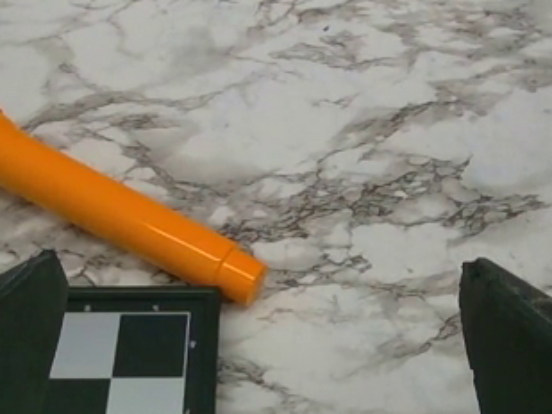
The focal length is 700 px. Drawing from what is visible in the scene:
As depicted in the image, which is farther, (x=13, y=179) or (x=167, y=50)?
(x=167, y=50)

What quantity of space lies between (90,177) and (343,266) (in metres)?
0.155

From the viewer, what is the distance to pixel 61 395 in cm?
34.0

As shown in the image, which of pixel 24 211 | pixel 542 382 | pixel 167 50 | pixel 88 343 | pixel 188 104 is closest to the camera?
pixel 542 382

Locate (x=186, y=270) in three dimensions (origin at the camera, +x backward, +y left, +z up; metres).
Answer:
(-0.383, 0.048, -0.034)

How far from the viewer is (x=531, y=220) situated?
423 millimetres

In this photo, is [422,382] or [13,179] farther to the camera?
[13,179]

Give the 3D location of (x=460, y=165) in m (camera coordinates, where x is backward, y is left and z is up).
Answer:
(-0.450, -0.119, 0.027)

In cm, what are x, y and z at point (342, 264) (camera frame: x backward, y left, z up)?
(-40.6, -3.8, -3.3)

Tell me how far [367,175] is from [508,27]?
0.188m

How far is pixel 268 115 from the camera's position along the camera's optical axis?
1.565ft

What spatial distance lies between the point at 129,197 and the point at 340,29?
0.226 meters

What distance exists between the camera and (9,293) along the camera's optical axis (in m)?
0.124

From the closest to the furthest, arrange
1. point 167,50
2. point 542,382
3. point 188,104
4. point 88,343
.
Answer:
point 542,382
point 88,343
point 188,104
point 167,50

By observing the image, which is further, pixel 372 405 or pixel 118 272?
pixel 118 272

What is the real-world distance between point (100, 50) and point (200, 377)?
279 mm

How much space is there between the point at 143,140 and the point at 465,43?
0.248 metres

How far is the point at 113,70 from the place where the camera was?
50.4 cm

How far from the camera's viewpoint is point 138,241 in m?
0.390

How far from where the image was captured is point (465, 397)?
35.9 centimetres

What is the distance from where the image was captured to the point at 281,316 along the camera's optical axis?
0.387m

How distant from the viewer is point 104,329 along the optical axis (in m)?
0.361

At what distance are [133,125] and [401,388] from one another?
24.5 cm
